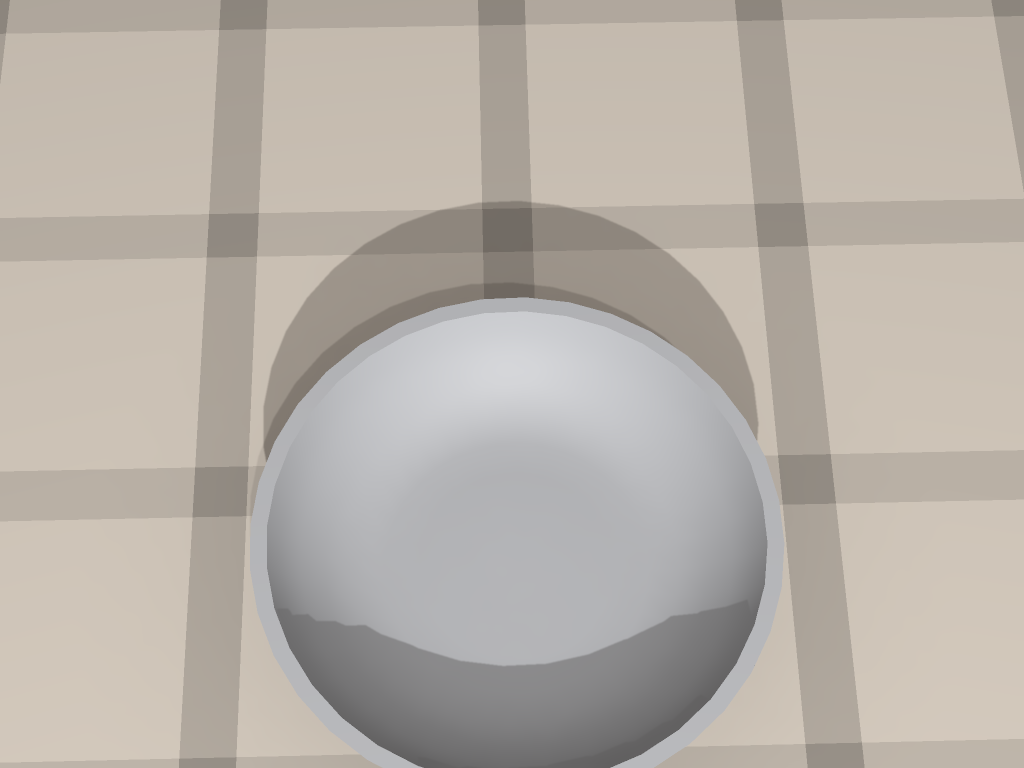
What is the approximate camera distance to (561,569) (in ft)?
1.083

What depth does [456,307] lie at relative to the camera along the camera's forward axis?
0.335 meters

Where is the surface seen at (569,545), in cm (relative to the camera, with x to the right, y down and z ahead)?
(1.1, 3.0, 33.2)

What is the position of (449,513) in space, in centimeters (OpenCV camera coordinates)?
(-1.2, 2.5, 33.5)

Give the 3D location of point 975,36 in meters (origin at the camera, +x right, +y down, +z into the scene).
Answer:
(0.101, -0.076, 0.386)

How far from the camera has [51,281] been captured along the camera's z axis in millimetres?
360

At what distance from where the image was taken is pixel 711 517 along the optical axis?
32.8cm

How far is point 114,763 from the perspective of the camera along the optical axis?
319mm

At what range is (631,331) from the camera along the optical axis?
33.3cm

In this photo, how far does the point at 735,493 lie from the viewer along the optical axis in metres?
0.325

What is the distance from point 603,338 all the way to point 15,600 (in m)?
0.121

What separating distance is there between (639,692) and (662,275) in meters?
0.090

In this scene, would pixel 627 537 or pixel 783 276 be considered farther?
pixel 783 276

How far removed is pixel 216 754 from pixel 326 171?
0.124 meters

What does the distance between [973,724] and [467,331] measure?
0.118 meters

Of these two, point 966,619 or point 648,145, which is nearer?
point 966,619

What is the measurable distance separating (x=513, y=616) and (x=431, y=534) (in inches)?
0.88

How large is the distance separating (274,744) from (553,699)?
51 mm

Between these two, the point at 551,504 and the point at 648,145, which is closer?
the point at 551,504

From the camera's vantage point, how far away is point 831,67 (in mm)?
383

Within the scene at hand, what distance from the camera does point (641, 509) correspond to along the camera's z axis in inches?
13.19
